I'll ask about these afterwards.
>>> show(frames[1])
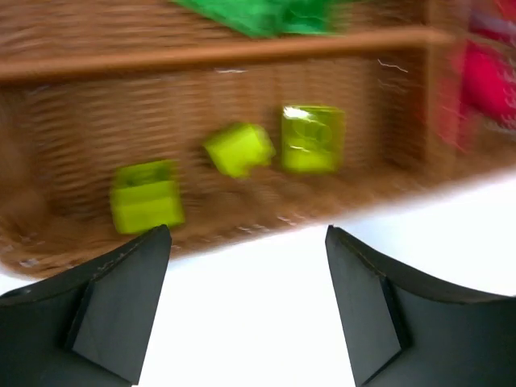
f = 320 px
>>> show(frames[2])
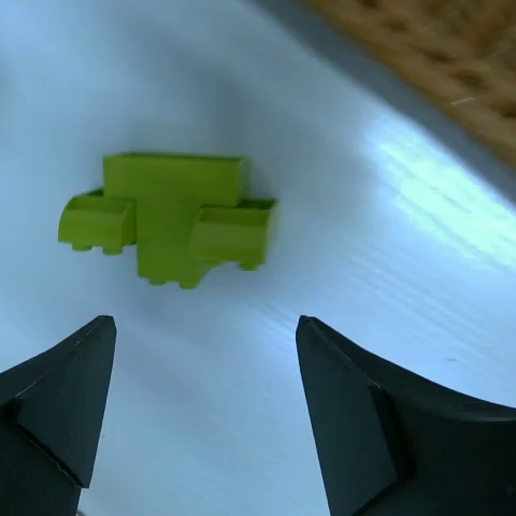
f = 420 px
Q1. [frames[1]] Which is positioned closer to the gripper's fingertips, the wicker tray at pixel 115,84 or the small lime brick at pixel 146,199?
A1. small lime brick

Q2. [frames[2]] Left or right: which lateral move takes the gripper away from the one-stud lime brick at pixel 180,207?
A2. right

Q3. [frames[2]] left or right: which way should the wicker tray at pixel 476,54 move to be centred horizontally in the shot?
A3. left

